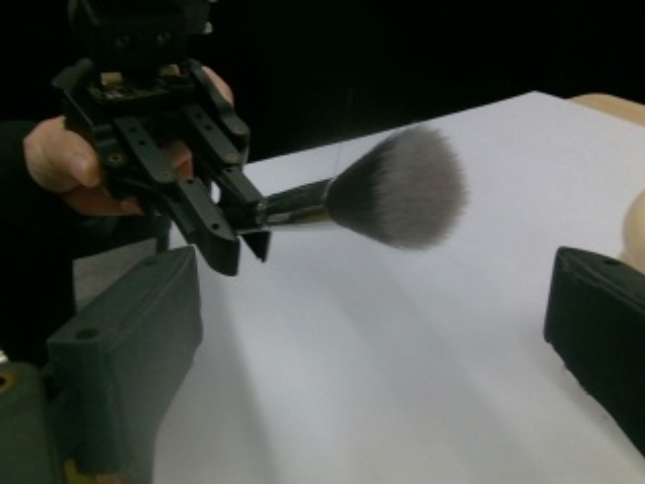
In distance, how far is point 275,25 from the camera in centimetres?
73.6

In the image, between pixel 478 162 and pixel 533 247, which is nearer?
pixel 533 247

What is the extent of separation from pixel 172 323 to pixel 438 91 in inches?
35.82

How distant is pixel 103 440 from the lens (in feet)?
0.213

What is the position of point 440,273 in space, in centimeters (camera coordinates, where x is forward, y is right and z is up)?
(31.6, 8.6, -2.3)

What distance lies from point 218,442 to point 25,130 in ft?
0.773

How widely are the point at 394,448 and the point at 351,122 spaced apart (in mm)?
726

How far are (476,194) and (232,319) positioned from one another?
242 mm

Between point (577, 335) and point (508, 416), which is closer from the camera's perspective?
point (577, 335)

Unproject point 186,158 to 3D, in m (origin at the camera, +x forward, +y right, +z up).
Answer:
(0.247, -0.076, 0.047)

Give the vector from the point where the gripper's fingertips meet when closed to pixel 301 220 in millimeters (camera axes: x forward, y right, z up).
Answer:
(20, -19, 13)

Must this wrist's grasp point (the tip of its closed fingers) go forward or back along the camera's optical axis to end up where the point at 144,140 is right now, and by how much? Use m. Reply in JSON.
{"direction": "forward", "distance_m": 0.087}

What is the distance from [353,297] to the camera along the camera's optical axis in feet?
1.019

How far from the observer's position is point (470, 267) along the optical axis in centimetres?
31.5

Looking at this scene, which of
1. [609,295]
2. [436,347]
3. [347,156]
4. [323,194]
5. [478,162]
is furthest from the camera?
[347,156]

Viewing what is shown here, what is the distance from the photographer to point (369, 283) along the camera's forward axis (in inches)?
12.60

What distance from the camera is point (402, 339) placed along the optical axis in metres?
0.271

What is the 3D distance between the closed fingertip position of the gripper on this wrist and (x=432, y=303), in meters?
0.194

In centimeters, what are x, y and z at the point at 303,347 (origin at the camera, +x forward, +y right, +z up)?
(27.9, -1.2, -6.7)

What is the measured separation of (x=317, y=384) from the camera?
254mm

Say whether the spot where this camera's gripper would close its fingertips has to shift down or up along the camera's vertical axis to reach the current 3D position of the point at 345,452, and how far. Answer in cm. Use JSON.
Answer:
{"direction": "down", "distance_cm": 9.9}

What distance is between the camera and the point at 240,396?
0.840 feet

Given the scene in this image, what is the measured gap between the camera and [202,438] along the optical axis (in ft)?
0.778

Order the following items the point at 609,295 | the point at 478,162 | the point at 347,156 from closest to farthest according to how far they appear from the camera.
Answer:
the point at 609,295 < the point at 478,162 < the point at 347,156

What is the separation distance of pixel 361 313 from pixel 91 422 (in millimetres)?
240

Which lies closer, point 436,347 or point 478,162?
point 436,347

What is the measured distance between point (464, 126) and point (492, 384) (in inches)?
14.83
